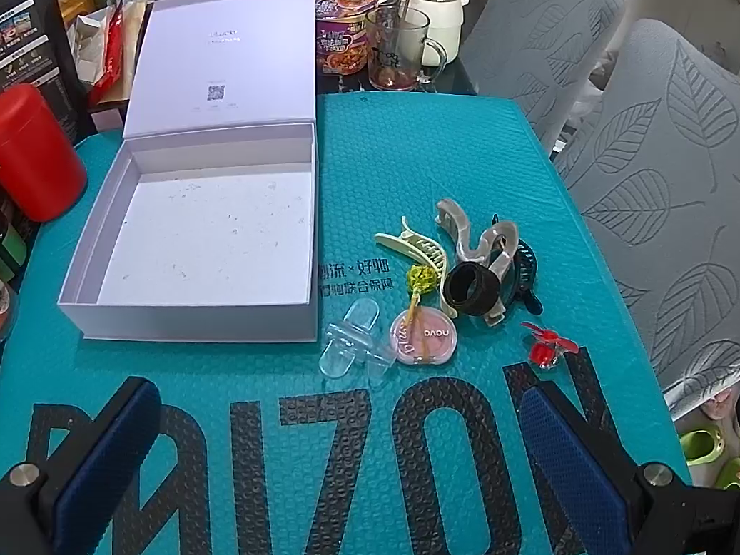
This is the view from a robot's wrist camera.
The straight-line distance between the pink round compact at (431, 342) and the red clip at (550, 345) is 10 centimeters.
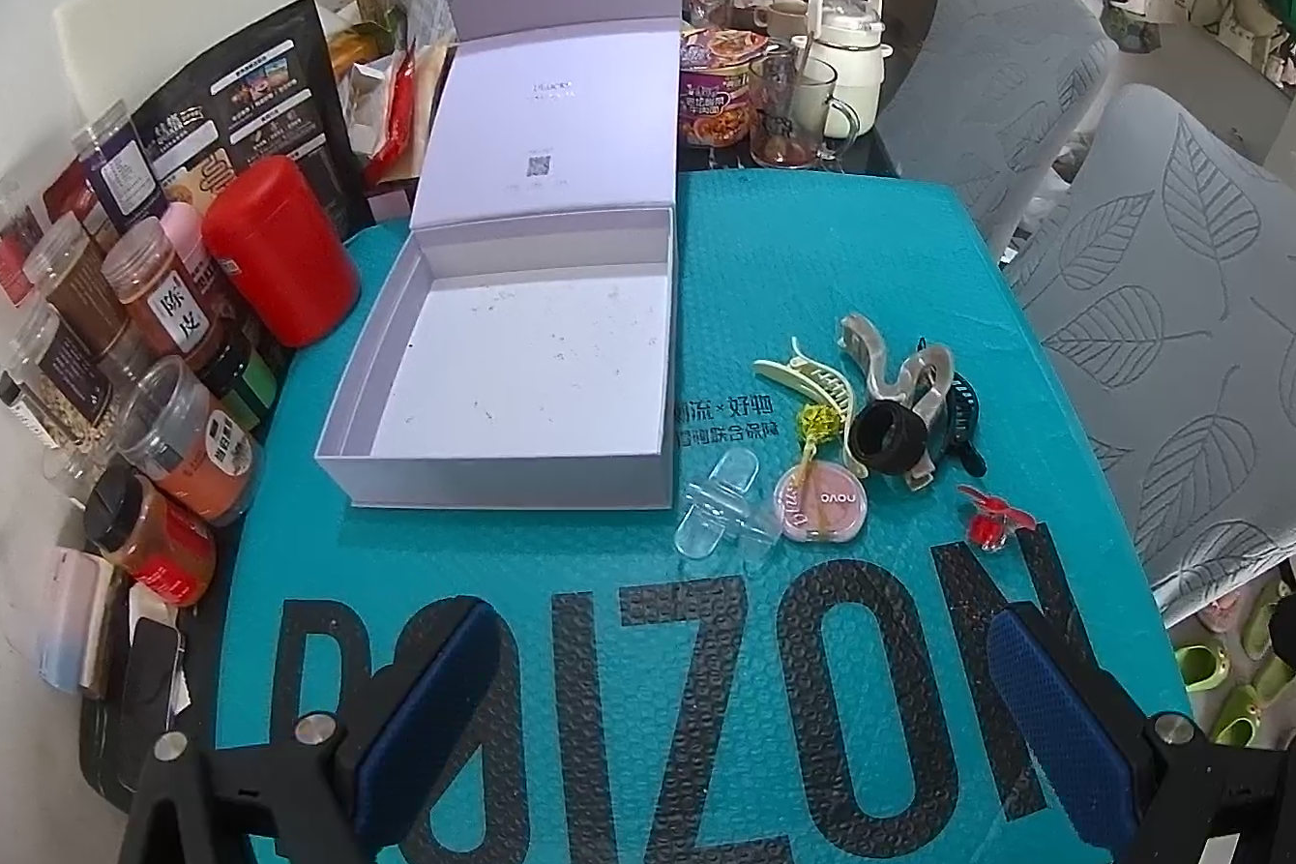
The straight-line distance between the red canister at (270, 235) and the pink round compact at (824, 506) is 46 centimeters.
